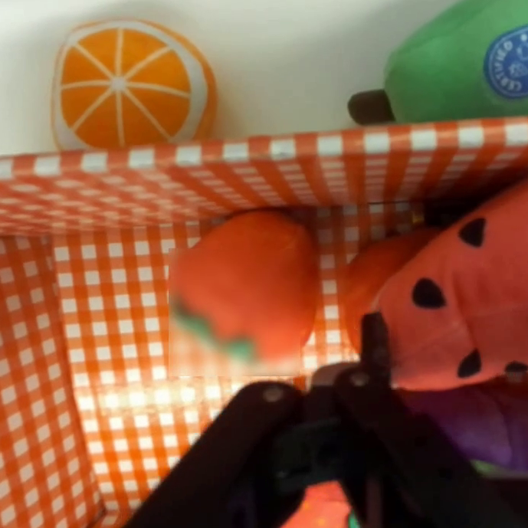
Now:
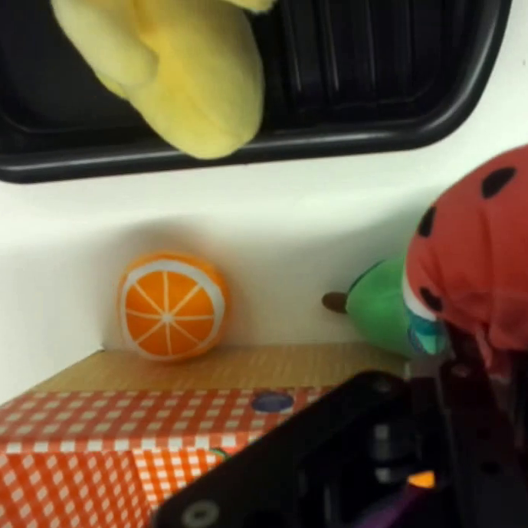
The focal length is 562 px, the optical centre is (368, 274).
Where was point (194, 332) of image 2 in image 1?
[160, 114]
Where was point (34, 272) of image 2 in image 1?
out of view
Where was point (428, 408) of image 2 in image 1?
on the gripper
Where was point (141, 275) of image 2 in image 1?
[86, 34]
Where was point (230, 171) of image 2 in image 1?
out of view
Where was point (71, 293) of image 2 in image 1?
[3, 125]
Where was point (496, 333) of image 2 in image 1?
on the gripper
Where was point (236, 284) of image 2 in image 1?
[228, 99]
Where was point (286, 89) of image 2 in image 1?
out of view
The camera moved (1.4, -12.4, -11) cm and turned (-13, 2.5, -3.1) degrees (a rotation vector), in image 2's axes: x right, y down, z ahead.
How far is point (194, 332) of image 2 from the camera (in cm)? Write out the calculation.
In image 1: (160, 114)
Lens distortion: small
Without the rotation = (160, 114) rotated by (13, -2.5, 3.1) degrees = (122, -54)
Shift in y = -54 - 332 = -386 px
Pixels from centre = -54 - 274 = -328 px
Depth = (focal length * move down - pixels from centre * move ahead) / shift = (562 * (-12.4) - (-328) * (-11)) / (-386) = (-6968.8 - 3608) / (-386) = -10576.8 / (-386) = 27.4 cm
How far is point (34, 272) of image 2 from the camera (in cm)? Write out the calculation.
In image 1: out of view, so can't triangulate
Depth: about 29.8 cm
